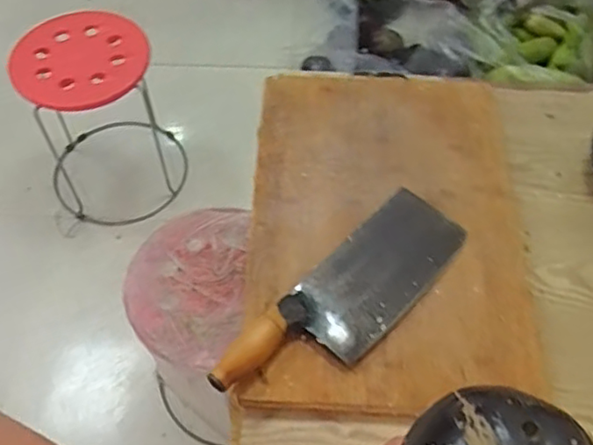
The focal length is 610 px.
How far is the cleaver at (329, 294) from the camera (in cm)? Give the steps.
Edges: (224, 391), (430, 203)
Physical size: about 29.8 cm
Size in the image = sqrt((430 - 224)^2 + (391 - 203)^2) = 279 px
Distance = focal length * physical size / size in the image = 610 * 29.8 / 279 = 65.2 cm
